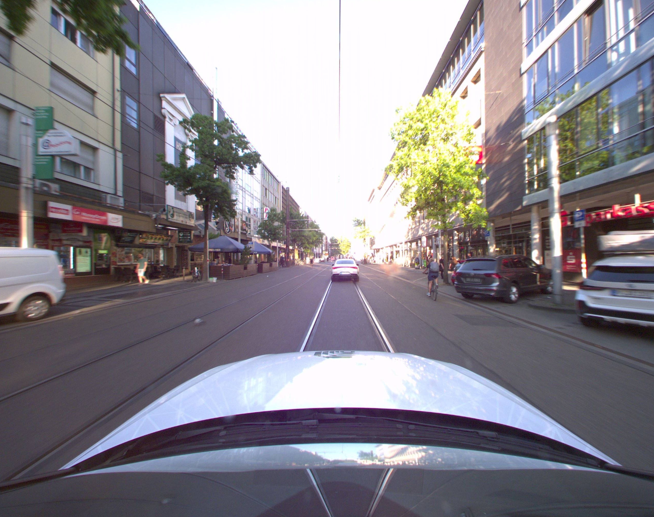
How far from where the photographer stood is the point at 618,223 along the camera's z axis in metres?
12.3

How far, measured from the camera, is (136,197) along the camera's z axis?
53.2ft

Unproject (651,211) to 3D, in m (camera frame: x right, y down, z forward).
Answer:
(10.32, -1.46, 7.73)

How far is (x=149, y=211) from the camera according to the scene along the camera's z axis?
17.3m

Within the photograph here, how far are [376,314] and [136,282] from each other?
571 inches

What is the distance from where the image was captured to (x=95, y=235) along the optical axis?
13.6m

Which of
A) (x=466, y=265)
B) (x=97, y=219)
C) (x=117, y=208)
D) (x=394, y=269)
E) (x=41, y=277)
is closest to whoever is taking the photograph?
(x=41, y=277)

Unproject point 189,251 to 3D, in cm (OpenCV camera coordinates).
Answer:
(-1071, -57, 1962)

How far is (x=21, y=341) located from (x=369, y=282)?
13.7 meters

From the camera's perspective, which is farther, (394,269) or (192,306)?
(394,269)

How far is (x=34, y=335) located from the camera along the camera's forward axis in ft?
17.2

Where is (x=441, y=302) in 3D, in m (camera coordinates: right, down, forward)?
(4.06, 1.54, 8.80)

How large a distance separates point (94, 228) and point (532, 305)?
19.7 meters

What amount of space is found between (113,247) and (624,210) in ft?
79.7

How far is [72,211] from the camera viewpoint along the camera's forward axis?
10.0 meters

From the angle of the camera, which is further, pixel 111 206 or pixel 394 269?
pixel 394 269

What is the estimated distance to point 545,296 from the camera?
9.40m

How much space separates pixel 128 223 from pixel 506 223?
2405 cm

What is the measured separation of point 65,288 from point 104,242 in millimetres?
8769

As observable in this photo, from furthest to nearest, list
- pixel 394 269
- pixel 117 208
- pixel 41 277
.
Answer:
pixel 394 269 → pixel 117 208 → pixel 41 277

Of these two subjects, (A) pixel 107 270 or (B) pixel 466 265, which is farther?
(A) pixel 107 270

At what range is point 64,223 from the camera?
11051 millimetres

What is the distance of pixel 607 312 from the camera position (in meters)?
5.11
